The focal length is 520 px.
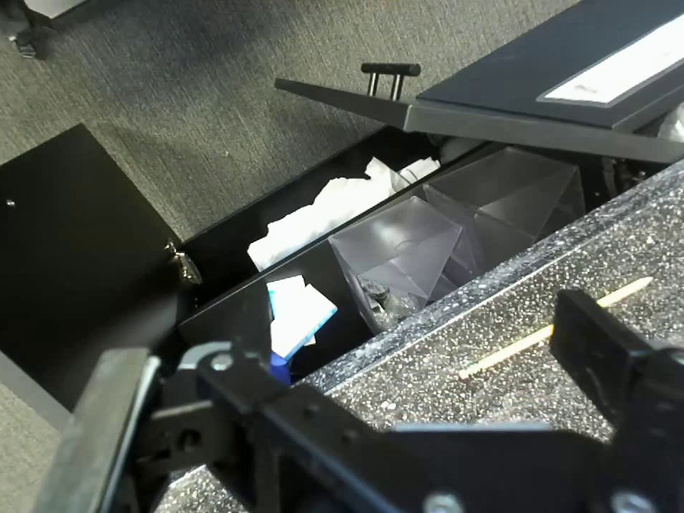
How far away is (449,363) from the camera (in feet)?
1.465

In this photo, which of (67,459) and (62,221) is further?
(62,221)

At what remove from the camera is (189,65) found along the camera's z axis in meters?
1.114

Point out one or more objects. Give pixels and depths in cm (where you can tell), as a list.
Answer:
- cabinet (243, 311)
- blue-and-white packet (296, 313): 79.7 cm
- yellow pencil (506, 351): 45.5 cm

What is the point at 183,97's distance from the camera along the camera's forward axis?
112.9cm

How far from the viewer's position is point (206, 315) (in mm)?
811

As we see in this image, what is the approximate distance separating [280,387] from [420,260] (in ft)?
2.065

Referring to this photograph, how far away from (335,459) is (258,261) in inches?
40.18

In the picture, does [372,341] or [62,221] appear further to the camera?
[62,221]

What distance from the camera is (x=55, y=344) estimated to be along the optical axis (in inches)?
18.62

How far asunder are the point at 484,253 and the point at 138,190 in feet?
2.464

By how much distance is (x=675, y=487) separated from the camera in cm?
7.3

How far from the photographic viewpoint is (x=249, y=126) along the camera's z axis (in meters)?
1.186

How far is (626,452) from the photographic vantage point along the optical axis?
8.0 cm

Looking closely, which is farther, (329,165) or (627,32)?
(329,165)

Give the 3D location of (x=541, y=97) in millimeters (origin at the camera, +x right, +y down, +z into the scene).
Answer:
(310, -247, 828)

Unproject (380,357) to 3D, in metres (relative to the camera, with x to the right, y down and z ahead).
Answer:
(0.032, 0.084, 0.438)

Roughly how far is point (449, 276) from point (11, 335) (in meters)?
0.528
